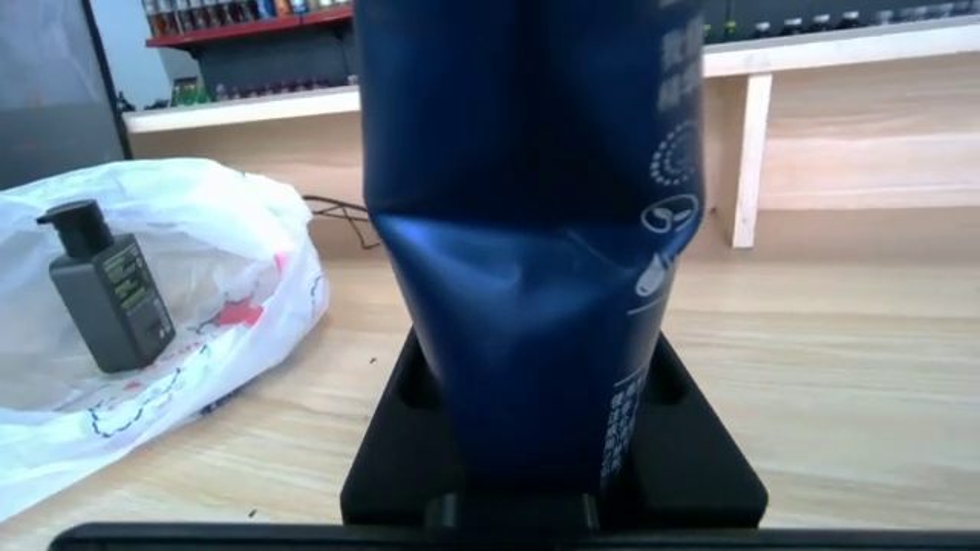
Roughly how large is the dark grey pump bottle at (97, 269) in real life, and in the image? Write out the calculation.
Real size ≈ 13.9 cm
Endpoints: (69, 204), (141, 366)
Size in the image = √((141 - 69)² + (366 - 204)²) = 177 px
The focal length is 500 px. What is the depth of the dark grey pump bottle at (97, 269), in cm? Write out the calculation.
Depth = focal length × real size / size in the image = 500 × 13.9 / 177 = 39.3 cm
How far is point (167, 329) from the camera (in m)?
0.454
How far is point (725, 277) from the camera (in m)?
0.439
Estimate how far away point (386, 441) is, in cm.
7.5
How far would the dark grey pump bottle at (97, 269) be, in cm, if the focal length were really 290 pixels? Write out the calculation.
Depth = focal length × real size / size in the image = 290 × 13.9 / 177 = 22.8 cm
